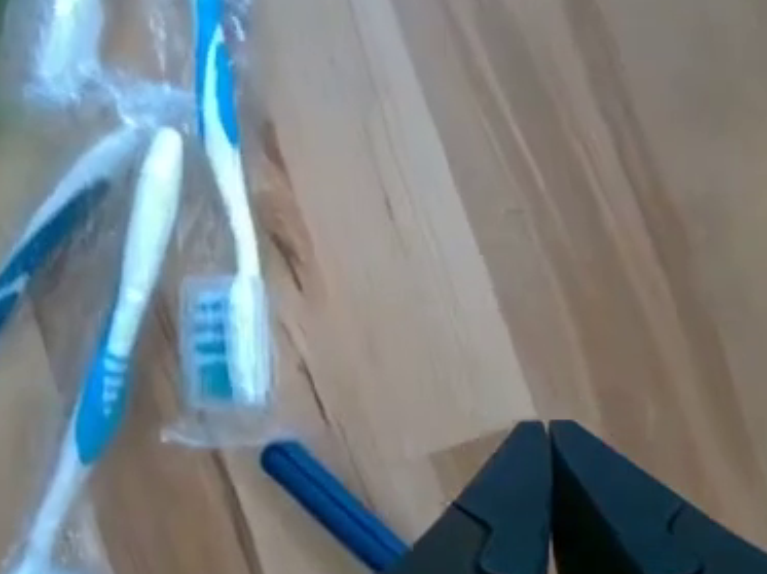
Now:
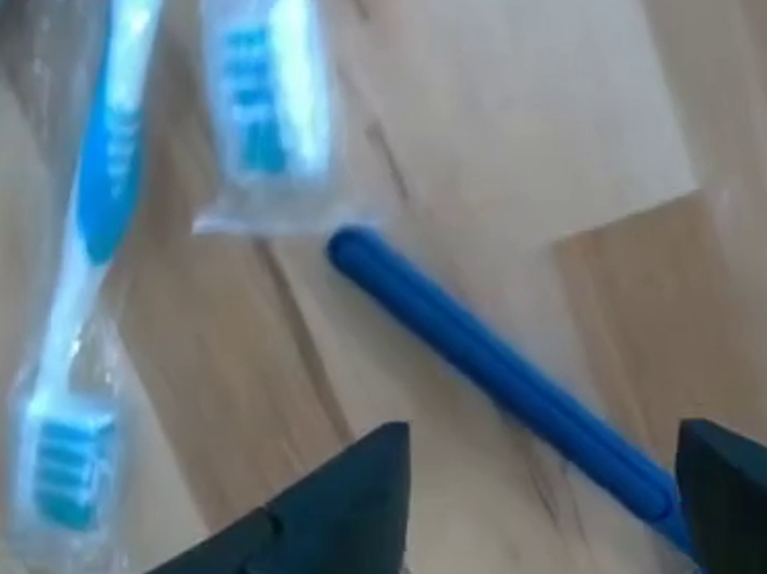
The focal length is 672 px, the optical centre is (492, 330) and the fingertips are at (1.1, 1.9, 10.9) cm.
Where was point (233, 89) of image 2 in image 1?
[199, 342]
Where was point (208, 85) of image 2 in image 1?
[182, 339]
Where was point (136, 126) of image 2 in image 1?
[126, 365]
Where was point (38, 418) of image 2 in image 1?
out of view
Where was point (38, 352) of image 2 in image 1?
[28, 531]
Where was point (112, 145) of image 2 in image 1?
[107, 378]
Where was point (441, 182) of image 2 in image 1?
[350, 409]
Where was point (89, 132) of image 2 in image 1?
[92, 372]
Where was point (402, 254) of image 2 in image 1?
[317, 460]
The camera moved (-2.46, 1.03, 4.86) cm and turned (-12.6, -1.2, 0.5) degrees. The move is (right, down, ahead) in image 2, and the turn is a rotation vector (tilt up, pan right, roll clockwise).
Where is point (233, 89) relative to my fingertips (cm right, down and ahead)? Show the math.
Same point in image 1: (199, 342)
Lens distortion: small
With the camera's turn undone = (199, 342) rotated by (12.6, 1.2, -0.5) degrees = (209, 195)
Shift in y = 195 - 89 = 106 px
Pixels from centre = 195 - 330 = -135 px
Depth = (focal length * move down - pixels from centre * move ahead) / shift = (672 * 1.03 - (-135) * 4.86) / 106 = (692.16 - (-656.1)) / 106 = 1348.26 / 106 = 12.7 cm
Right of the camera = (x - centre x) * depth / focal length = (233 - 492) * 12.7 / 672 = -4.9 cm
Down from the camera = (y - centre y) * depth / focal length = (89 - 330) * 12.7 / 672 = -4.6 cm
From the fingertips = (right, down, depth) - fingertips = (-4.9, -4.6, 12.7) - (1.1, 1.9, 10.9) = (-6.0, -6.5, 1.8) cm
Would the fingertips close on that exact spot? no
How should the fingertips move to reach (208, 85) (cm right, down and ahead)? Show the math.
Same point in image 1: (182, 339)
Lens distortion: small
With the camera's turn undone = (182, 339) rotated by (12.6, 1.2, -0.5) degrees = (192, 193)
Shift in y = 193 - 85 = 108 px
Pixels from centre = 193 - 330 = -137 px
Depth = (focal length * move down - pixels from centre * move ahead) / shift = (672 * 1.03 - (-137) * 4.86) / 108 = (692.16 - (-665.82)) / 108 = 1357.98 / 108 = 12.6 cm
Right of the camera = (x - centre x) * depth / focal length = (208 - 492) * 12.6 / 672 = -5.3 cm
Down from the camera = (y - centre y) * depth / focal length = (85 - 330) * 12.6 / 672 = -4.6 cm
From the fingertips = (right, down, depth) - fingertips = (-5.3, -4.6, 12.6) - (1.1, 1.9, 10.9) = (-6.4, -6.5, 1.7) cm
Would the fingertips close on that exact spot? no
